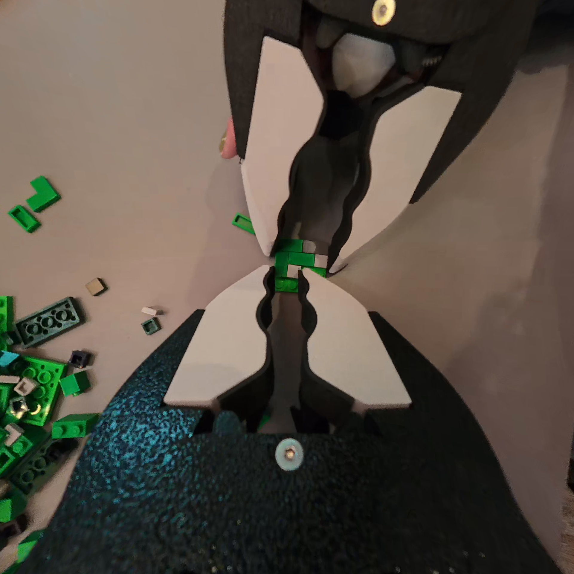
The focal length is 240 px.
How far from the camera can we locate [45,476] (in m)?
0.125

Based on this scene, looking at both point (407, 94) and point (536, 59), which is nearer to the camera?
point (407, 94)

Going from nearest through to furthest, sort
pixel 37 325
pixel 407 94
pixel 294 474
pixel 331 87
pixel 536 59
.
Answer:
1. pixel 294 474
2. pixel 407 94
3. pixel 331 87
4. pixel 37 325
5. pixel 536 59

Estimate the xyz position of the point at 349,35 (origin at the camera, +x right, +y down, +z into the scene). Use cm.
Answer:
(2.3, -9.3, 8.9)

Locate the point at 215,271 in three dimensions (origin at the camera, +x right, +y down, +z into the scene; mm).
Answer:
(-44, -9, 148)

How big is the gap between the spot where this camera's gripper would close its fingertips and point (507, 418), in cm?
16.6

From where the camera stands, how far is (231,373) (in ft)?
0.231

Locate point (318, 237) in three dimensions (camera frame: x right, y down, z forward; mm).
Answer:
(20, -32, 155)

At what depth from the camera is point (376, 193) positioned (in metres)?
0.108

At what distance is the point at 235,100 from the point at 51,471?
20.0 cm

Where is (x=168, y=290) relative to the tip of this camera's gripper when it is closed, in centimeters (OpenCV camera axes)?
(-7.2, 1.1, 0.1)

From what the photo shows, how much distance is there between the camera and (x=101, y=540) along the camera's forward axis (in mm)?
39

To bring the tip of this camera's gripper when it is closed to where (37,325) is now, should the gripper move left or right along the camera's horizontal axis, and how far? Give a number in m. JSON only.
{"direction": "left", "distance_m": 0.139}

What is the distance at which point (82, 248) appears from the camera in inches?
5.66

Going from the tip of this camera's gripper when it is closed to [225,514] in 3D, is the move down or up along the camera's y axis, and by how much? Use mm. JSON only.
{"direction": "down", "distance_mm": 49}

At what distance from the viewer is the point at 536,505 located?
147 millimetres

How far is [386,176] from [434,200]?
82mm

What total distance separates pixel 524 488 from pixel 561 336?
9.8 cm

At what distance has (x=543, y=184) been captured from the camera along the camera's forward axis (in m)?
0.168

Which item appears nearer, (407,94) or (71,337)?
(407,94)

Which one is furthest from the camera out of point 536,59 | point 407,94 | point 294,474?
point 536,59

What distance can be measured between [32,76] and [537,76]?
34.5 cm

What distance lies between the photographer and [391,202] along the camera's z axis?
0.110 m

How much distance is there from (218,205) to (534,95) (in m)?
0.240

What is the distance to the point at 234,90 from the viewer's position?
0.090 metres

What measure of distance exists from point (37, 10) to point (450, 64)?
0.252m

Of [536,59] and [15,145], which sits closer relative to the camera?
[15,145]
